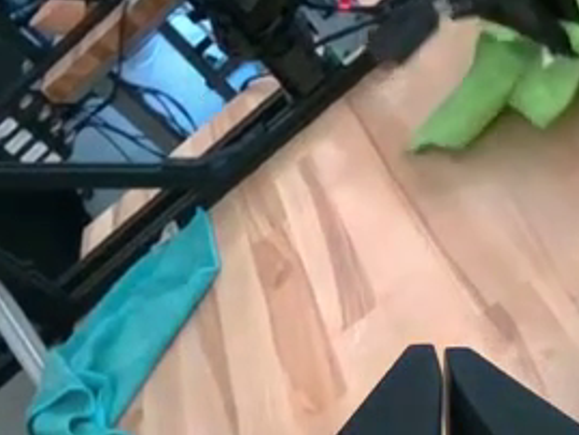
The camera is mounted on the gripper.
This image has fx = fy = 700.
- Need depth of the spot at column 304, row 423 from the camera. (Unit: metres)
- about 0.449m
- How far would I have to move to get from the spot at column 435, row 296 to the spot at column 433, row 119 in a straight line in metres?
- about 0.160m
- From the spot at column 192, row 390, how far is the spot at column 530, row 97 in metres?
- about 0.335m
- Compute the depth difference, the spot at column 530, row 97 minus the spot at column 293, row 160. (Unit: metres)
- about -0.219m
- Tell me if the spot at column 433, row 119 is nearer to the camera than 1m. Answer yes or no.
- yes
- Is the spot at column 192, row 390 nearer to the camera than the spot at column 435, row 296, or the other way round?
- the spot at column 435, row 296
